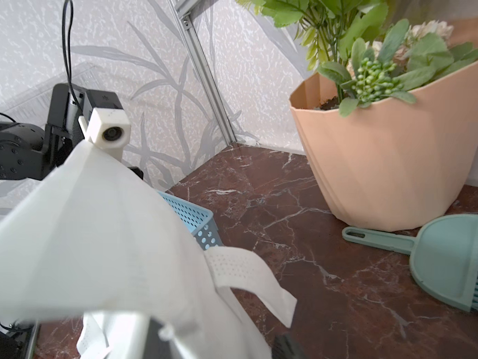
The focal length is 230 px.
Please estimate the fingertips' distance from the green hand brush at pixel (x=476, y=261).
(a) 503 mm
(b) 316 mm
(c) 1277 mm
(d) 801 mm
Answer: b
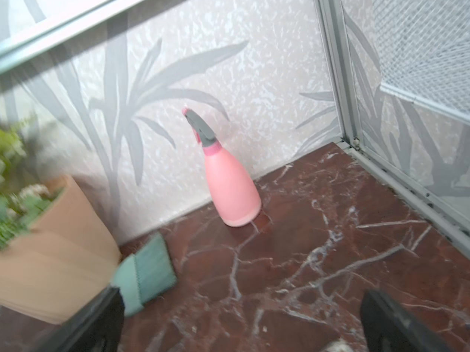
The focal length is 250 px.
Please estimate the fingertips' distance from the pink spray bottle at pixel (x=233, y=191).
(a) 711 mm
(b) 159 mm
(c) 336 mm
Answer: c
